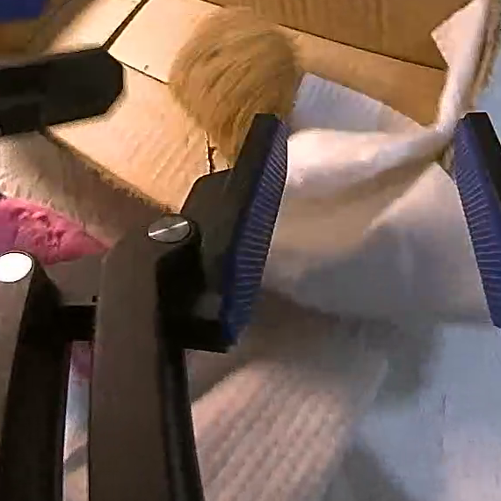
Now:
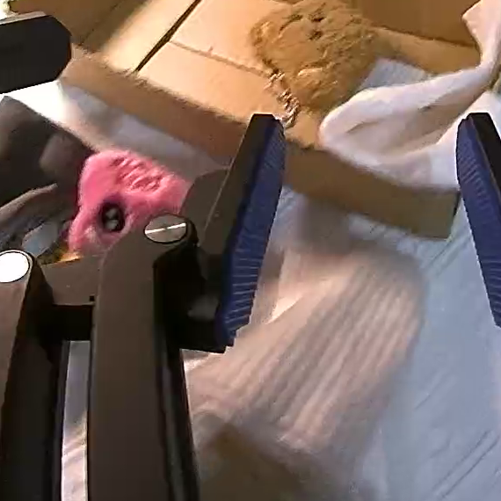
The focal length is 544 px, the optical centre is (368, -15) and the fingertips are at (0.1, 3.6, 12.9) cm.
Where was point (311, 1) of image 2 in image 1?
[258, 10]
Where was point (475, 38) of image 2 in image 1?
[445, 61]
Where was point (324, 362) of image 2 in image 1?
[273, 437]
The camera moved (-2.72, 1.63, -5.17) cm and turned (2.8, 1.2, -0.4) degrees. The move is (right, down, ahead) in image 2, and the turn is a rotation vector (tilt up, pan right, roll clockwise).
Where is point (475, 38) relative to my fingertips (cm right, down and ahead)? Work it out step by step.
Match in image 1: (445, 61)
Lens distortion: small
Corrected for the turn = (445, 61) rotated by (-2.8, -1.2, 0.4) degrees = (433, 89)
Shift in y = 89 - 38 = 51 px
Pixels from centre = 89 - (-15) = 104 px
Depth = (focal length × move down - pixels from centre × move ahead) / shift = (544 × 1.63 - 104 × (-5.17)) / 51 = (886.72 - (-537.68)) / 51 = 1424.4 / 51 = 27.9 cm
Right of the camera = (x - centre x) × depth / focal length = (475 - 368) × 27.9 / 544 = 5.5 cm
Down from the camera = (y - centre y) × depth / focal length = (38 - (-15)) × 27.9 / 544 = 2.7 cm
Offset = (right, down, depth) - fingertips = (5.5, 2.7, 27.9) - (0.1, 3.6, 12.9) = (5.4, -0.9, 15.0) cm
Between the fingers? no
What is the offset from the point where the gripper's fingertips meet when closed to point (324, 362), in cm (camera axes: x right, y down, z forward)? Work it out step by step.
Match in image 1: (273, 437)
Lens distortion: too large to triangulate
Depth ≈ 15.8 cm
Right of the camera ≈ -1.6 cm
Down from the camera ≈ 13.3 cm
Offset = (right, down, depth) - fingertips = (-1.6, 13.3, 15.8) - (0.1, 3.6, 12.9) = (-1.7, 9.7, 2.9) cm
Between the fingers? no
